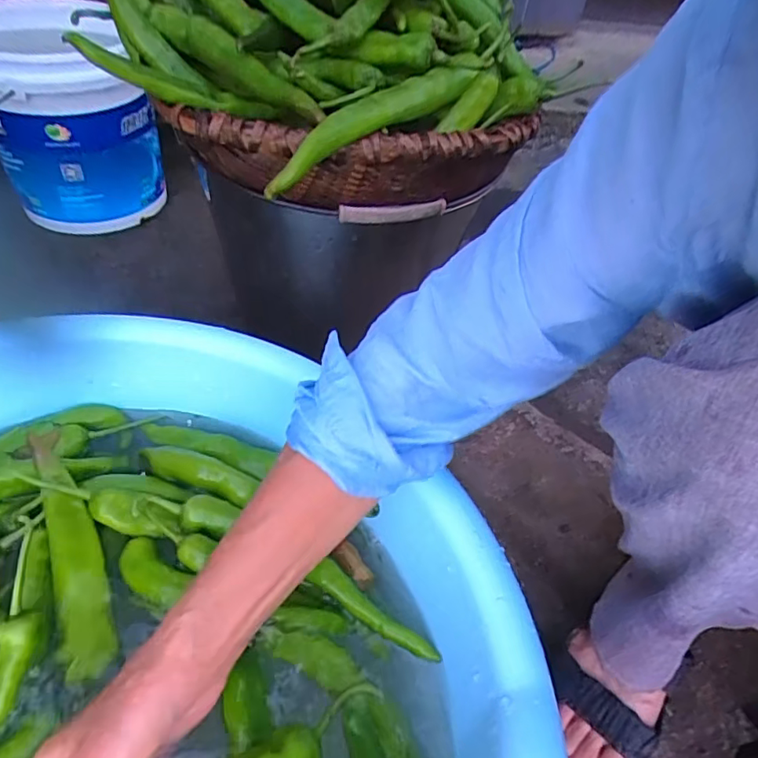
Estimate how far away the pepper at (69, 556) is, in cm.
38.3
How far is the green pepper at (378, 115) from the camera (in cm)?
42.9
